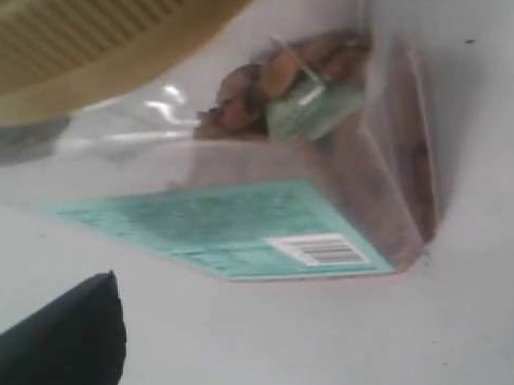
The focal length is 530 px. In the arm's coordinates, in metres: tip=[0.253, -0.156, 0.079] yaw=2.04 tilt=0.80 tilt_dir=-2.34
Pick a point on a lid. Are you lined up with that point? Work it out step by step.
Lid: at (87, 16)
Where the gripper would land, going straight down: (395, 338)
Gap right in the picture: about -0.006 m
Gap up in the picture: about 0.024 m
Picture right, in the arm's axes = (cos(yaw), sin(yaw)) = (cos(2.04), sin(2.04)) = (-0.452, 0.892)
Picture up, in the arm's axes = (-sin(yaw), cos(yaw)) = (-0.892, -0.452)
Move = gap right * picture right + gap up * picture up = -0.006 * (-0.452, 0.892) + 0.024 * (-0.892, -0.452) = (-0.019, -0.016) m
Goal = tip + move = (0.253, -0.156) + (-0.019, -0.016) = (0.234, -0.172) m
Distance to move = sqrt((-0.019)^2 + (-0.016)^2) = 0.025 m
Lined up (within 0.02 m)? 0.025 >= 0.02, so no
